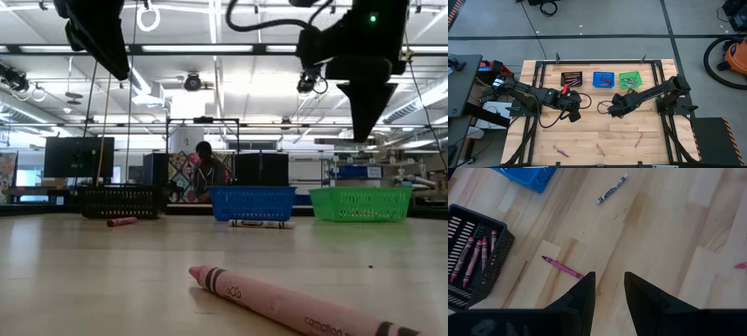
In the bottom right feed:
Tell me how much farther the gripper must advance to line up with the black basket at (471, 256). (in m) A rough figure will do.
Approximately 0.18 metres
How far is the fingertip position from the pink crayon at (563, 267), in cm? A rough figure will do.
Approximately 19 centimetres
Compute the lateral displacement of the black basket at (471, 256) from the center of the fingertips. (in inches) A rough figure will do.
Left 10 inches
